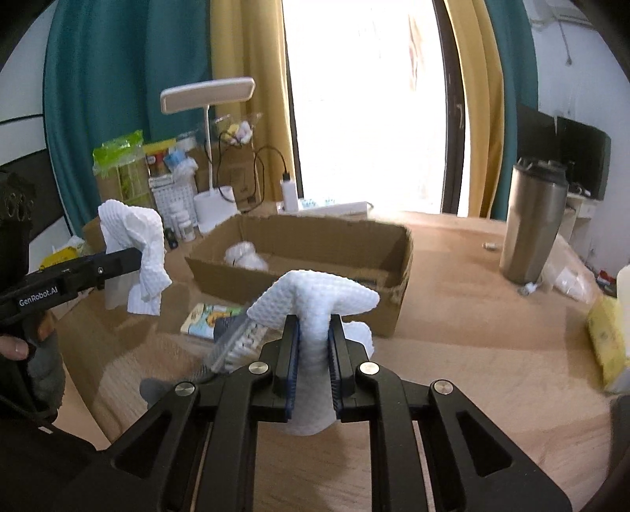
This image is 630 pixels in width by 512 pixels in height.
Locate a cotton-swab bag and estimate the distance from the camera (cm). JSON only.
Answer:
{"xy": [240, 339], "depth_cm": 18.9}

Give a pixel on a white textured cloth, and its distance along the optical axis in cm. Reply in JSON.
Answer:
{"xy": [315, 299], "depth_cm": 11.0}

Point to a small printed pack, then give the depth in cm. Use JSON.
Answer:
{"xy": [205, 315], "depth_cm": 24.3}

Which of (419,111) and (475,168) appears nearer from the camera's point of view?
(475,168)

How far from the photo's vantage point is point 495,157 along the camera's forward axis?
694 millimetres

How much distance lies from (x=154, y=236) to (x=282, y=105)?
545 mm

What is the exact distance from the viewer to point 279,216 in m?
0.339

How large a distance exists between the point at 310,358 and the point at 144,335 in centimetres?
26.3

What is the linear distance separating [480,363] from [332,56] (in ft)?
5.602

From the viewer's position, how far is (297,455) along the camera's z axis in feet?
0.448

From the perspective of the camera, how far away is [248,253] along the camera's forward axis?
0.318m

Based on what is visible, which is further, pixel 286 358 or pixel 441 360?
pixel 441 360

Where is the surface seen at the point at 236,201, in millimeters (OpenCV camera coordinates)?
(-188, -142, 578)

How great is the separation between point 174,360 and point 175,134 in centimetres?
67.4

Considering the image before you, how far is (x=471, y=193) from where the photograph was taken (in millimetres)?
771

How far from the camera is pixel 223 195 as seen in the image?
1.582 ft

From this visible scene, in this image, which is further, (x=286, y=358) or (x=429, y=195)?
(x=429, y=195)

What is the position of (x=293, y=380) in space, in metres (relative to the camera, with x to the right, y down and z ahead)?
(-0.006, 0.043, 0.078)

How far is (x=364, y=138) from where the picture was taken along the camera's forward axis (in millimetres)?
1482

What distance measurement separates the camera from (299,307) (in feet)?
0.372
